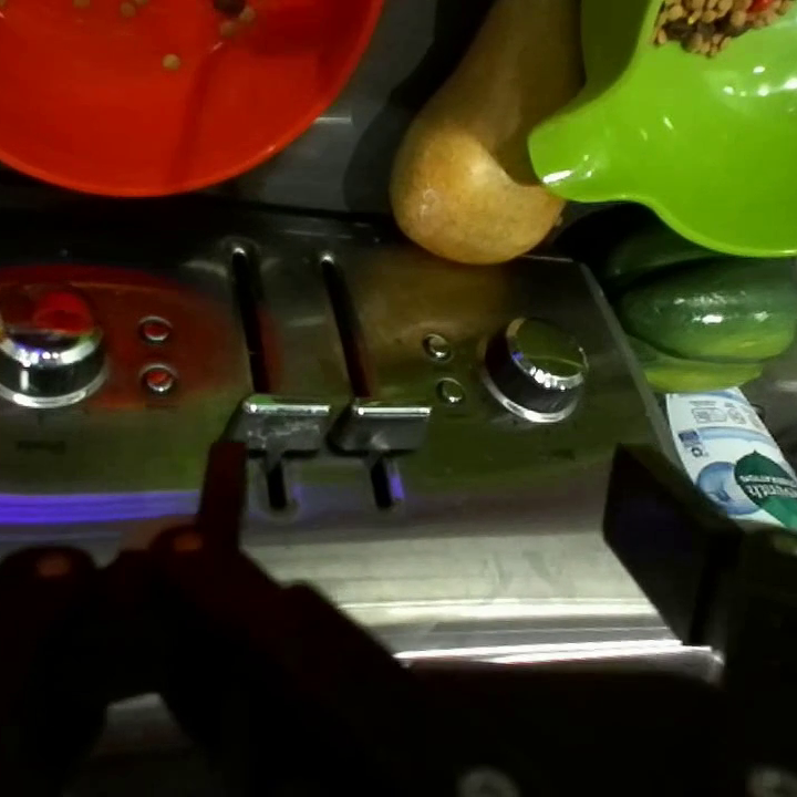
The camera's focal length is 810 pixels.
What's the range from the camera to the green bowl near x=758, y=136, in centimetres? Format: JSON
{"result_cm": 28.2}
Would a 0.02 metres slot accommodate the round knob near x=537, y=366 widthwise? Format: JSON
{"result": false}
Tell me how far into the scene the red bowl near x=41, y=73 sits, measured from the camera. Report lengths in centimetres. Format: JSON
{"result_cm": 25.4}
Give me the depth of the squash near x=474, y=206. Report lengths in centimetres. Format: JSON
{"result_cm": 27.3}
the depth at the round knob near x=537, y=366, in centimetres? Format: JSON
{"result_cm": 26.9}
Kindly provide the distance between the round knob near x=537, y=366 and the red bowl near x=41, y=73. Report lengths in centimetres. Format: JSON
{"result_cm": 18.4}
